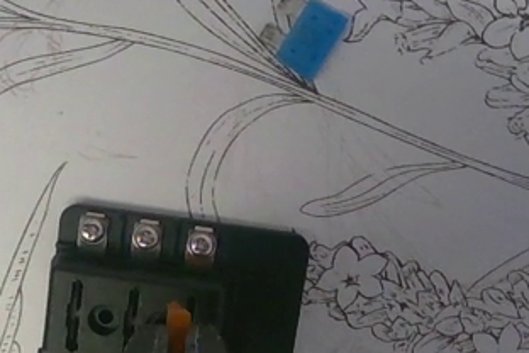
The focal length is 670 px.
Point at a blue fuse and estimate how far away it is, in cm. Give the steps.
Position in the image: (319, 28)
Edges: (292, 69), (332, 7)
Span in the image = √((332 - 292)² + (69 - 7)²) = 74 px
True span ≈ 2.0 cm
Distance from the camera = focal length × true span / span in the image = 670 × 2.0 / 74 = 18.1 cm
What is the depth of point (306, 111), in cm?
18.6
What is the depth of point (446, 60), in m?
0.183
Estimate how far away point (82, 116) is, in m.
0.188
